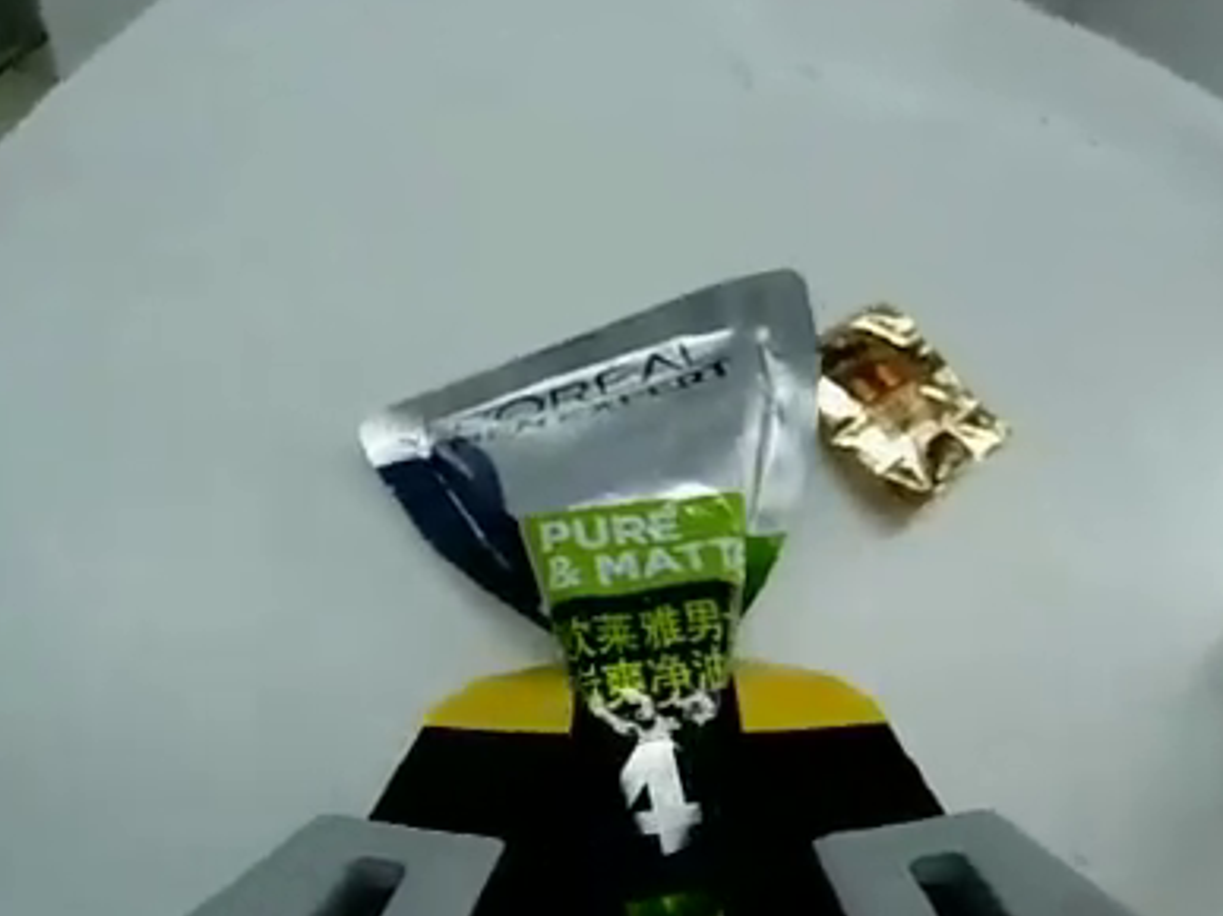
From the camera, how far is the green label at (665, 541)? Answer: 106 mm
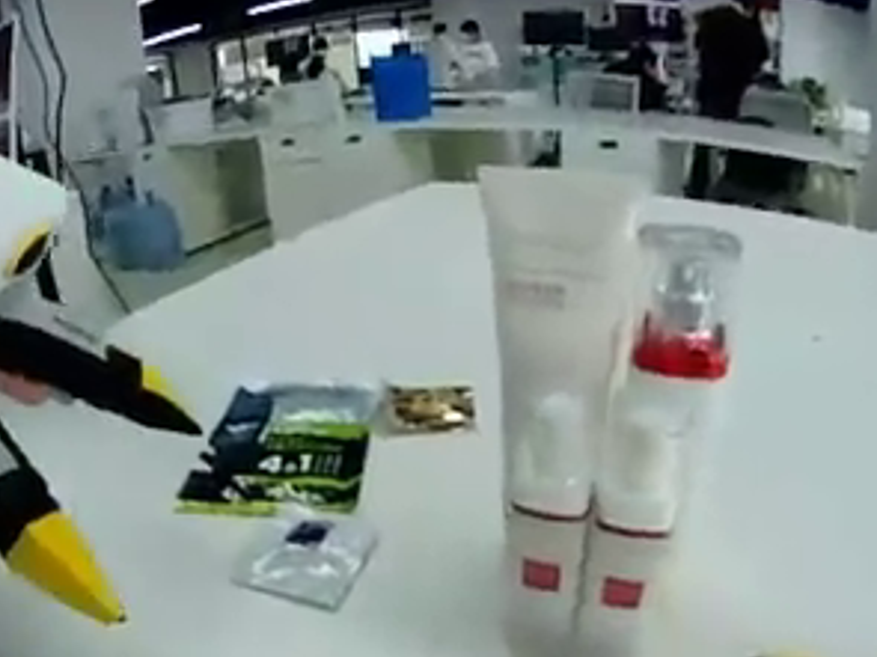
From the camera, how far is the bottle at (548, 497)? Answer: 204 mm
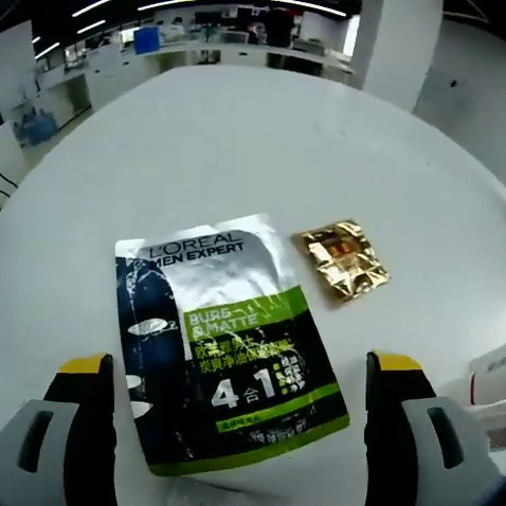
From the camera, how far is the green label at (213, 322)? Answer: 124 mm
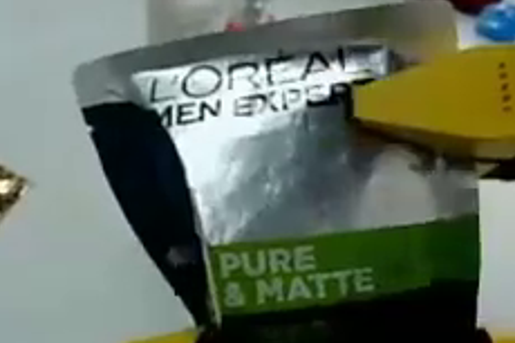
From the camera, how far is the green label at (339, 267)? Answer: 109 mm
